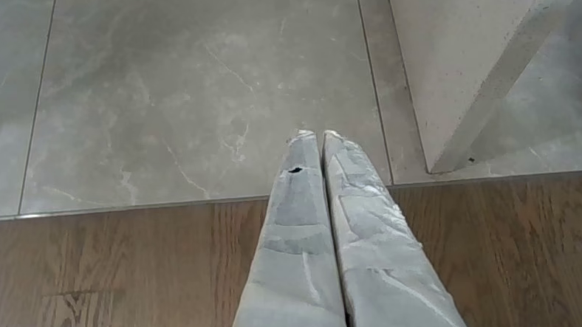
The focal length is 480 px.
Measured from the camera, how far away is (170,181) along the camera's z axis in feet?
2.57

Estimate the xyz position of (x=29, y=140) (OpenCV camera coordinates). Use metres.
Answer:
(-0.452, -0.039, 0.816)

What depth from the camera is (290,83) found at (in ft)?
2.85

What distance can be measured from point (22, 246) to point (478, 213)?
714mm

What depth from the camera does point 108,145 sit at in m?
0.81

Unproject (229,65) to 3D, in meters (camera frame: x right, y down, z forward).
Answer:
(-0.114, -0.180, 0.885)

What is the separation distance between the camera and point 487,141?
81.7 cm

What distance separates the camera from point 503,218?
2.491ft

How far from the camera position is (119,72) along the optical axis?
87.8 cm

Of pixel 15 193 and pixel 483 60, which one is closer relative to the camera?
pixel 483 60

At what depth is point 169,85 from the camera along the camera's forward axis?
0.86m

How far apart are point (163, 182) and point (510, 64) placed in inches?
20.93

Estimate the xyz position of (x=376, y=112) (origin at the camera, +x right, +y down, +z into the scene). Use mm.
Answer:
(147, -88, 842)

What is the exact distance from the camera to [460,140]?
2.262ft

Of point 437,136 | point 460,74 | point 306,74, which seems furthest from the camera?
point 306,74

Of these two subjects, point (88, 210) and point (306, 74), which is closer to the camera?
point (88, 210)

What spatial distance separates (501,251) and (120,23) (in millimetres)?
791

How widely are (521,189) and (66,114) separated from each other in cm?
77.8

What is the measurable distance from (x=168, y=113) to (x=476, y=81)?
50.8cm

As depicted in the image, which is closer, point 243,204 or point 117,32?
point 243,204

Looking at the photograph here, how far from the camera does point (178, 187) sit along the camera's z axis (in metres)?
0.78

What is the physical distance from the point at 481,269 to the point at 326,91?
1.275ft

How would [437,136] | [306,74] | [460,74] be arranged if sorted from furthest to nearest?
1. [306,74]
2. [437,136]
3. [460,74]
